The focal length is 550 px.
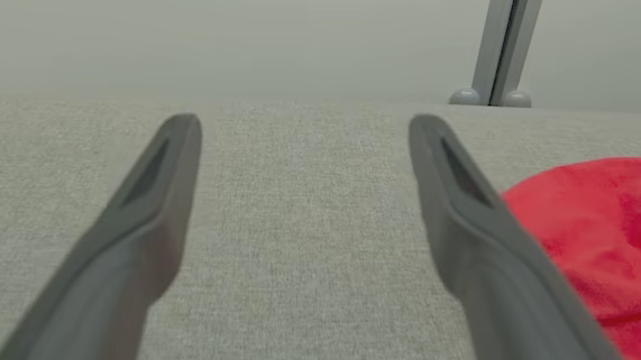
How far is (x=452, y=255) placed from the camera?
0.085 metres

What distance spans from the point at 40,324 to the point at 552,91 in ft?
2.573

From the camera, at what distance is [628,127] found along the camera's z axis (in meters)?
0.425

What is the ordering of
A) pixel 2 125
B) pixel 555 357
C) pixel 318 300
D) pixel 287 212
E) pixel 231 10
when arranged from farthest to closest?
pixel 231 10, pixel 2 125, pixel 287 212, pixel 318 300, pixel 555 357

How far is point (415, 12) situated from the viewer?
26.63 inches

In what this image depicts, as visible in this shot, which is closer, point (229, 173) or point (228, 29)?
point (229, 173)

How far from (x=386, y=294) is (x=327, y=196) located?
0.077 m

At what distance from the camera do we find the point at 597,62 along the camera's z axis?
2.373 ft

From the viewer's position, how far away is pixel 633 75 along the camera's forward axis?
736 millimetres

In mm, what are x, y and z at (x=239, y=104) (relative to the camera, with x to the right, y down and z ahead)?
(-64, -59, 429)

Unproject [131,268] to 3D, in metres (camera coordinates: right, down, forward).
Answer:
(-0.025, 0.011, 0.075)

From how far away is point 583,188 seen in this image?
0.956 feet

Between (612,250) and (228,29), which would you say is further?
(228,29)

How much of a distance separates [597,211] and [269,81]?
0.524 metres

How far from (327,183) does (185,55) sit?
0.453 meters

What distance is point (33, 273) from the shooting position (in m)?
0.266

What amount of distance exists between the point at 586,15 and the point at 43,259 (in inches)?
26.62

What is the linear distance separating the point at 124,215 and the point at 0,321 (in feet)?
0.669

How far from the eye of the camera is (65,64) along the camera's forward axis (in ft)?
2.363

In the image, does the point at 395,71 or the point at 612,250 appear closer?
the point at 612,250

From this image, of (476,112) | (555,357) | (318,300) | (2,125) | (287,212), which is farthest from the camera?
(476,112)

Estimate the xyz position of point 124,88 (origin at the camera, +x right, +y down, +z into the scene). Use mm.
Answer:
(-269, -125, 741)

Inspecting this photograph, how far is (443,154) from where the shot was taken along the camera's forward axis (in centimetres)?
9.3
